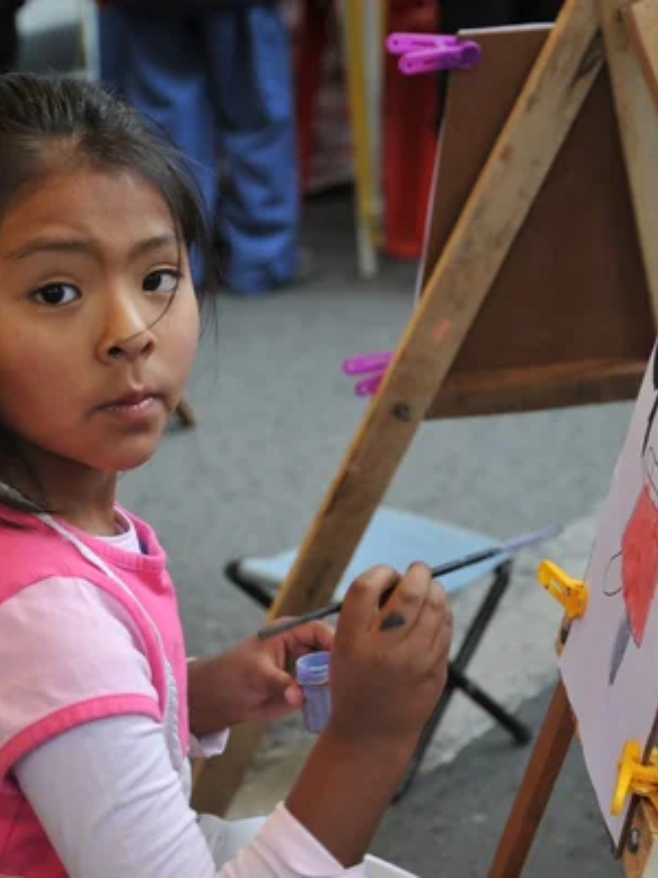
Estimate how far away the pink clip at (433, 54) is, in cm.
195.3
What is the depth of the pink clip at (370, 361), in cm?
208.1
